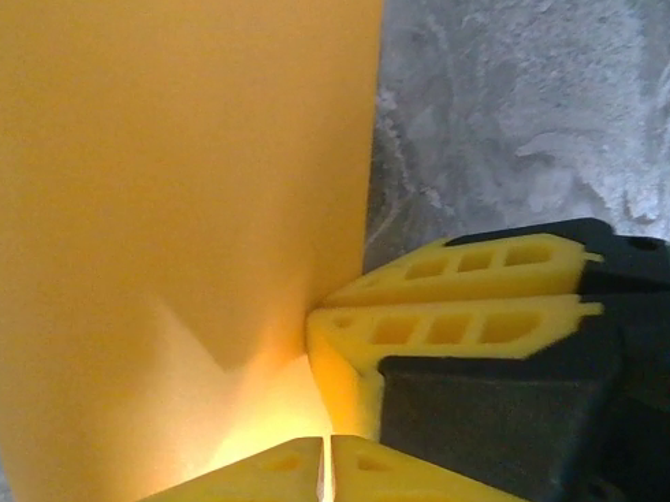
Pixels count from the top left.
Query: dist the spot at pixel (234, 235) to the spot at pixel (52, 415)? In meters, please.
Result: ~0.05m
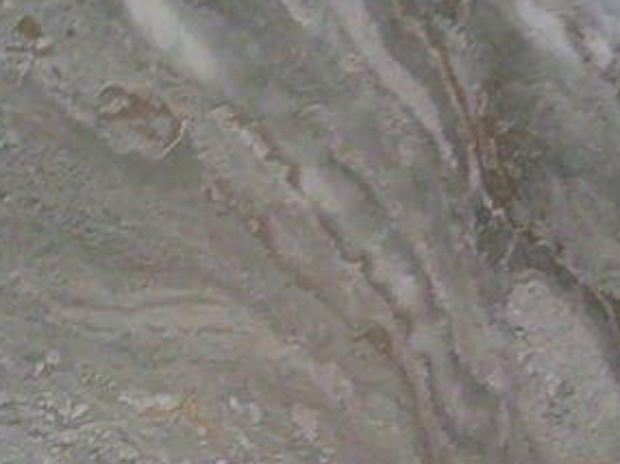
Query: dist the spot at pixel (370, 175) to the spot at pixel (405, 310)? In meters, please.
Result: ~0.04m
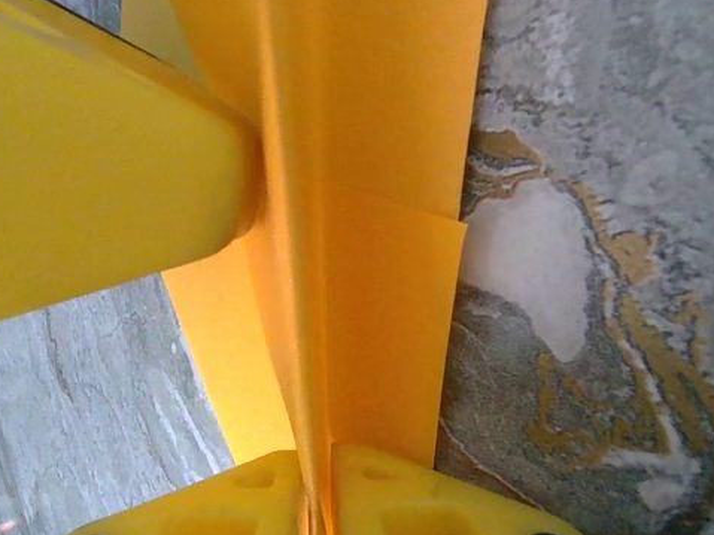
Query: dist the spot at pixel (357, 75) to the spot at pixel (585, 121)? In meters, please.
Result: ~0.03m
